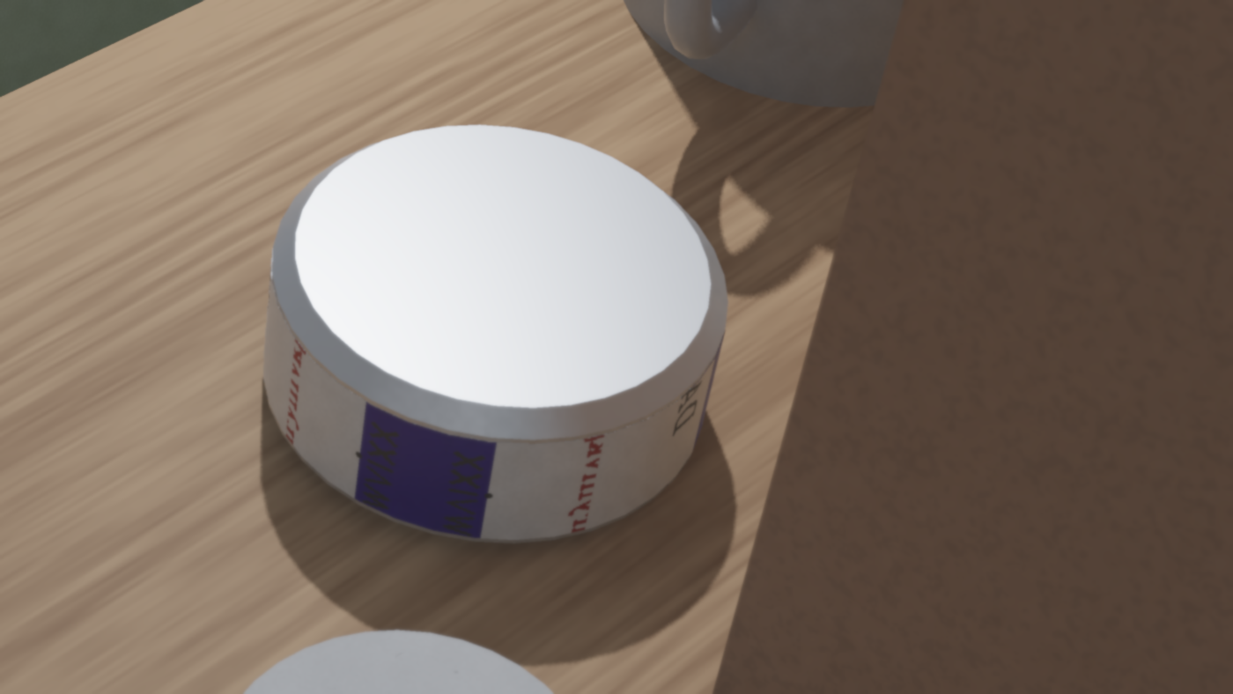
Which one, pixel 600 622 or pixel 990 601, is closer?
pixel 990 601

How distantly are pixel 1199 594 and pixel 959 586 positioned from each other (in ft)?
0.14

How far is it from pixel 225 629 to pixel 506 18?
191 mm

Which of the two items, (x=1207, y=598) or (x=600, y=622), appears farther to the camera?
(x=600, y=622)

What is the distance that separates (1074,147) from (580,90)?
0.26 m

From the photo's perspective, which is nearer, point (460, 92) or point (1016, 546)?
point (1016, 546)

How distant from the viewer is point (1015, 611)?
39.1 centimetres

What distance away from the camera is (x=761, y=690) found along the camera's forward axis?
0.44 m

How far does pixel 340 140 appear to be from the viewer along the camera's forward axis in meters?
0.56

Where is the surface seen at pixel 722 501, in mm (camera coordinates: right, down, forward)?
(20, 29, 505)

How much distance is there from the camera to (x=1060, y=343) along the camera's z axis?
0.36m

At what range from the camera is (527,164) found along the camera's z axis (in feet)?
1.68

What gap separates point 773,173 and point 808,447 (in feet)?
0.60

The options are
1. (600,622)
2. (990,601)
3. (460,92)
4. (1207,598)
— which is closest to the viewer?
(1207,598)

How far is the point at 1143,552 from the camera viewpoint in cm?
36.9

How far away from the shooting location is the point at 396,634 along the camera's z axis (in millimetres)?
445

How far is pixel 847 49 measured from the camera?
58.7 centimetres

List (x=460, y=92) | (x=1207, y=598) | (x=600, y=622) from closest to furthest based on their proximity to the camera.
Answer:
(x=1207, y=598) < (x=600, y=622) < (x=460, y=92)

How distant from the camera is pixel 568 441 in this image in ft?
1.53

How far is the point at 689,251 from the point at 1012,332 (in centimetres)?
14.3

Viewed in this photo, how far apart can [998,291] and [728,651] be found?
10.1 centimetres

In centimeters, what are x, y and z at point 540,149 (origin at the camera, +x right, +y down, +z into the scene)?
(-1.5, -3.8, 51.7)

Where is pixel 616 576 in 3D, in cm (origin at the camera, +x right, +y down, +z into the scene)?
(0.0, 4.2, 48.7)
